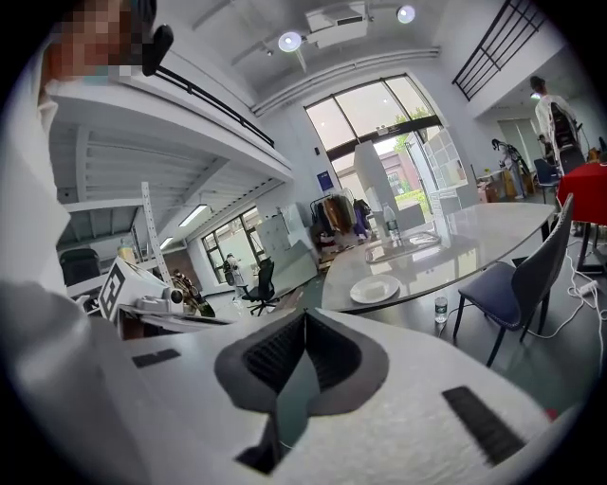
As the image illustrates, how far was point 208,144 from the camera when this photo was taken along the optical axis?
1365 mm

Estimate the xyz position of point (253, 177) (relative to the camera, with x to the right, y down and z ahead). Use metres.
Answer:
(-1.294, -1.509, 3.324)

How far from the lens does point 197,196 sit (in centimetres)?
279.0

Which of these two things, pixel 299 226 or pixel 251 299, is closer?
pixel 251 299

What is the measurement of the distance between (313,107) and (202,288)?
7.974 m

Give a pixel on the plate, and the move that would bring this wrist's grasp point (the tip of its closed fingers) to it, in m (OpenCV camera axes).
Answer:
[374,289], offset (0.220, 0.108, 0.296)

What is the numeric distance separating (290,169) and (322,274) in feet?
9.319

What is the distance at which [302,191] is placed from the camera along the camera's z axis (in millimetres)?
3670

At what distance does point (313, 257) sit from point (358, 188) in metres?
2.209

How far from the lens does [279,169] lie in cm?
298.9

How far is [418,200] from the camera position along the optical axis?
3.526 m

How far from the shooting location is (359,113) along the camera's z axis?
10.358 ft

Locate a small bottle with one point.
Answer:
(439, 308)

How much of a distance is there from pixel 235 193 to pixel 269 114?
2.747 m

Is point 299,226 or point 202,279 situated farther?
point 202,279

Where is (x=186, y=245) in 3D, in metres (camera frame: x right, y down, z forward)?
(-5.053, 0.354, 5.052)

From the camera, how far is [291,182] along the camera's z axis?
12.217 ft

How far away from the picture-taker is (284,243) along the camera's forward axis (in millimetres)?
3581

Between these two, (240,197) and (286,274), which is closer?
(286,274)
